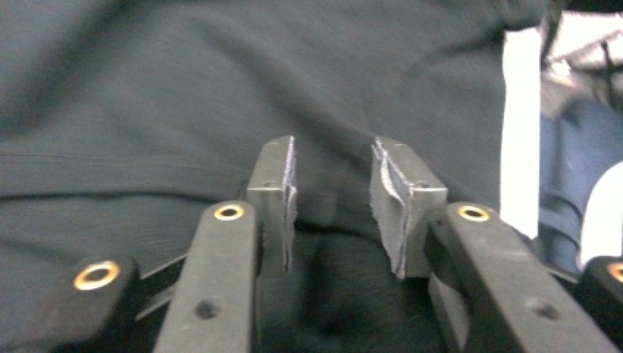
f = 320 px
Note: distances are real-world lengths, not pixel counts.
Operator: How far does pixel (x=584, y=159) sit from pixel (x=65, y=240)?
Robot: approx. 12.7 in
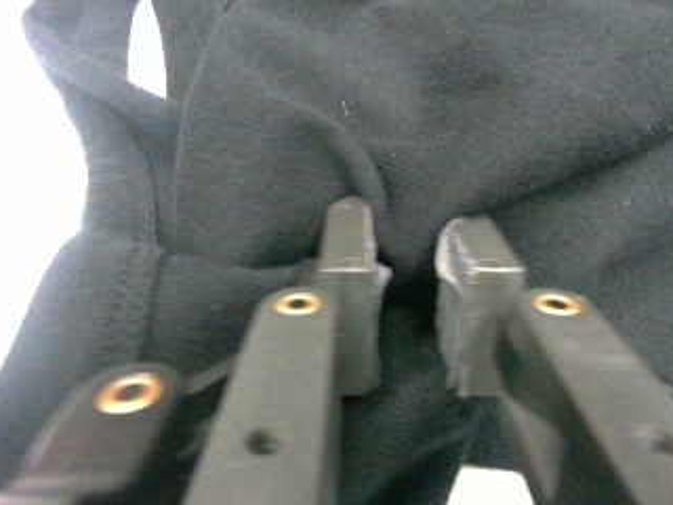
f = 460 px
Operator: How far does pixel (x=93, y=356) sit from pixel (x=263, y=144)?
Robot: approx. 2.4 in
